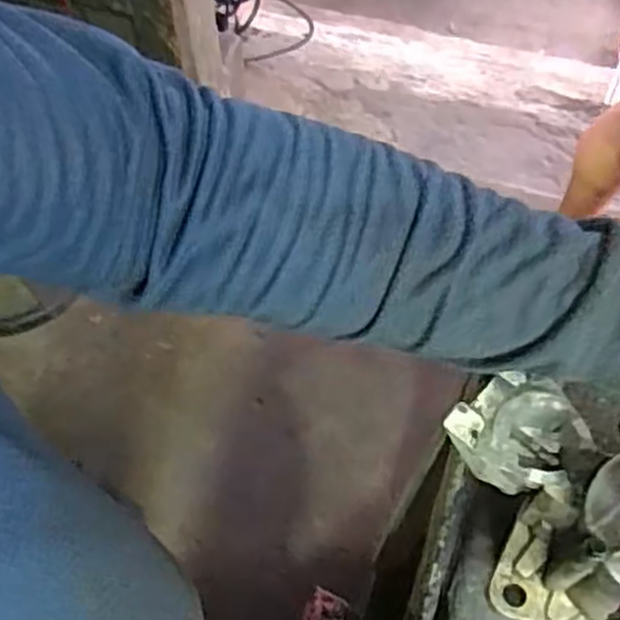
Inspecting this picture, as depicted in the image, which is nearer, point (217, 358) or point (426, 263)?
point (426, 263)

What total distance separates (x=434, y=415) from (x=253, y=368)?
1.129ft

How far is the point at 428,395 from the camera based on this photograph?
4.412 feet

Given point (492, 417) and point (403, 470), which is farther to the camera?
point (403, 470)

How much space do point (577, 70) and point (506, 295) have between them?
2.50 m

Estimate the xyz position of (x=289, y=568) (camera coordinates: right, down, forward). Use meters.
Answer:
(-0.035, 0.426, 1.229)

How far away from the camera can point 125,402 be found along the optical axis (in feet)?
4.53

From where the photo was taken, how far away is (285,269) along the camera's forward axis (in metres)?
0.33

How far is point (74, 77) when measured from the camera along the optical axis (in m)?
0.29

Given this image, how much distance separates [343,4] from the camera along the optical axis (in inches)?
108.93

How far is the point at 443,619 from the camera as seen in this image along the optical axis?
54.3 centimetres

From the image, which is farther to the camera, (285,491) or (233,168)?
(285,491)

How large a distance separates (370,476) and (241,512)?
9.07 inches

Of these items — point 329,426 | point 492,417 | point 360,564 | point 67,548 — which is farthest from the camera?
point 329,426

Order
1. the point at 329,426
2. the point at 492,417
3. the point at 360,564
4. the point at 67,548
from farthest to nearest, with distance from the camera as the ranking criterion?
the point at 329,426
the point at 360,564
the point at 492,417
the point at 67,548

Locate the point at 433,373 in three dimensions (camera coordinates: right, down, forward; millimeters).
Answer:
(217, 115, 1352)

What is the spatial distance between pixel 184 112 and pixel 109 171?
4.5 centimetres

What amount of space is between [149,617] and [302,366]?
108.5cm

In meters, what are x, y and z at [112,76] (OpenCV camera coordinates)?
(-0.080, -0.094, 0.307)

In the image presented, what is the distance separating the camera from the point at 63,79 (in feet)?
0.94

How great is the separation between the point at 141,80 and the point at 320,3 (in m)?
2.64

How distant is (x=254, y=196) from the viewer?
32.0 centimetres

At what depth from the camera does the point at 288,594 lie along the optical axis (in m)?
1.21
